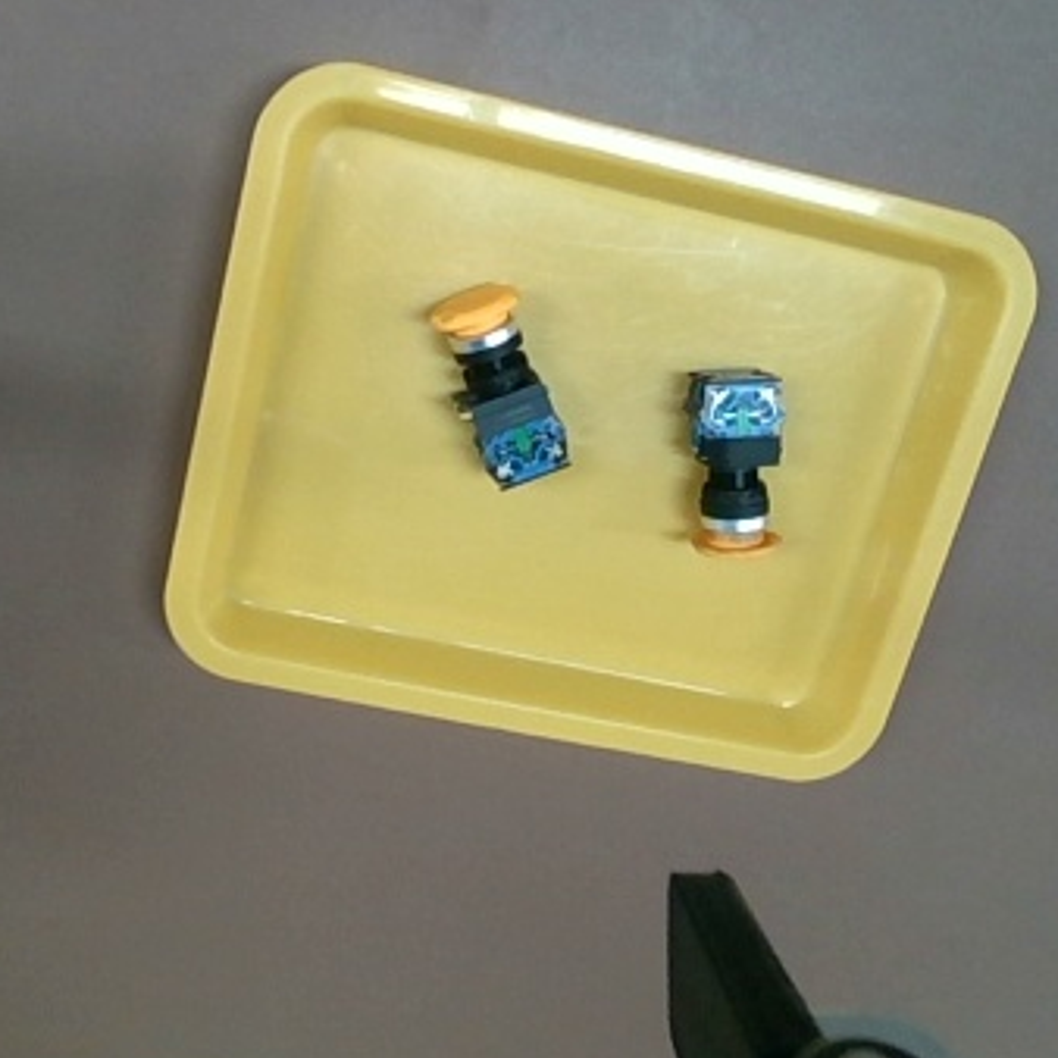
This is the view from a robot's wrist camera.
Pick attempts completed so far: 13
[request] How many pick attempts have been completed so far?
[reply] 13 pick attempts have been completed so far.
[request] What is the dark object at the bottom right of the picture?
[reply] It looks like a black finger of the gripper.
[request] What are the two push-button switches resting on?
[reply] They are resting in a yellow tray.
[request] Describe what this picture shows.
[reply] Two push-button switches with orange caps and blue and black bodies lie in a yellow tray on a grey-brown surface, with part of a black gripper at the bottom right.
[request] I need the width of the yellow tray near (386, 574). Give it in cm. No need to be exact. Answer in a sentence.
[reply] Side to side, the width of the yellow tray near (386, 574) is about 33 centimeters.
